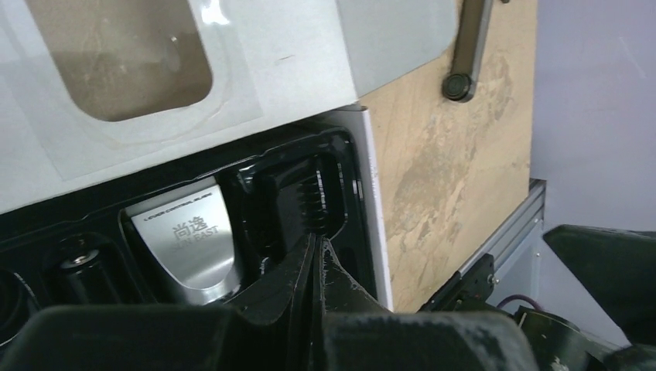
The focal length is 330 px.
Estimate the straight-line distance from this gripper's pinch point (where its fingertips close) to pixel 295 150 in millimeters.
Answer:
46

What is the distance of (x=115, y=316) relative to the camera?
32 mm

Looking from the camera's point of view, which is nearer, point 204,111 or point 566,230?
point 204,111

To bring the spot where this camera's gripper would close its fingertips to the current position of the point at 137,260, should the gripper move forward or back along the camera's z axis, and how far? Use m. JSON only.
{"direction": "back", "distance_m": 0.018}

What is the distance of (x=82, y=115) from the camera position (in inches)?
3.94

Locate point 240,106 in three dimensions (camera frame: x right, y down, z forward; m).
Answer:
(-0.036, -0.032, 0.131)

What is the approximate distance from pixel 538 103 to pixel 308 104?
489 mm

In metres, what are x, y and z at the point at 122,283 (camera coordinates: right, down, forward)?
(-0.081, 0.036, 0.126)

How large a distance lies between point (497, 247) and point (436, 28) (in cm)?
43.4

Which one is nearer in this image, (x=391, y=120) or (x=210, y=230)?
(x=210, y=230)

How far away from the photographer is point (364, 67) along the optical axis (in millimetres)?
160

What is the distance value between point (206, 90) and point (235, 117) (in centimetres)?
1.5

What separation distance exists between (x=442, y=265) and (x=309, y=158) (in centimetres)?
29.1

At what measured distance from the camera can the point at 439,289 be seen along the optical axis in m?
0.405

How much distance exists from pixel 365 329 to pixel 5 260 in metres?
0.124

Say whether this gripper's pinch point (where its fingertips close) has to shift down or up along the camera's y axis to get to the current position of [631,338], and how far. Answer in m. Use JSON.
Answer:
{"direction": "down", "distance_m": 0.058}

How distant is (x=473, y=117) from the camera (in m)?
0.372

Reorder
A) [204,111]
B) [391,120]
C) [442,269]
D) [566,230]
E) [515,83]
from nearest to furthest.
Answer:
1. [204,111]
2. [566,230]
3. [391,120]
4. [442,269]
5. [515,83]

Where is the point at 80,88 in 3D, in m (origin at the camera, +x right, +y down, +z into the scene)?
(-0.111, -0.044, 0.144)

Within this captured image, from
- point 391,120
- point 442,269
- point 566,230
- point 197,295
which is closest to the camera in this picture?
point 197,295

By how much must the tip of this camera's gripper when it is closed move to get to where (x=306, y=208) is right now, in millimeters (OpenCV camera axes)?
(-6, -14, 28)

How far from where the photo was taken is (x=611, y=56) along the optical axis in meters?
0.419

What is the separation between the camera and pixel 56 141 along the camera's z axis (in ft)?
0.317

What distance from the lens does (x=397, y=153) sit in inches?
11.67

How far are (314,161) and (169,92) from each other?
0.265ft

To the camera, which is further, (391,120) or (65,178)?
(391,120)

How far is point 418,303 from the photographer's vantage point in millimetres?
376
